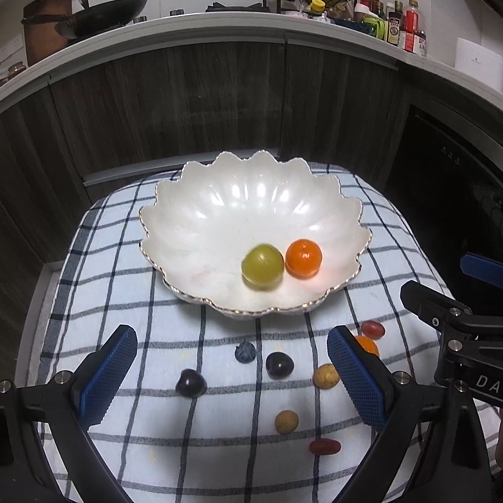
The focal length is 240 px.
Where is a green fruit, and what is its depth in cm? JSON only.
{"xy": [262, 264], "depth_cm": 25.1}
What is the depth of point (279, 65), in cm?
42.8
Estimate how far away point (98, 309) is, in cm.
26.8
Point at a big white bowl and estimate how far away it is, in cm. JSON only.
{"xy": [255, 213], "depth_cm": 36.6}
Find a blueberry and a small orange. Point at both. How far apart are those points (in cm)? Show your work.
Blueberry: at (245, 351), depth ≈ 22.7 cm
Small orange: at (304, 257), depth ≈ 26.9 cm
Gap in the image plane ≈ 11.6 cm
Depth gap = 26.9 − 22.7 = 4.2 cm
Total distance = √(gap in the image plane² + depth gap²) = √(11.6² + 4.2²) = 12.3 cm
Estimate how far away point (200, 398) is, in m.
0.207
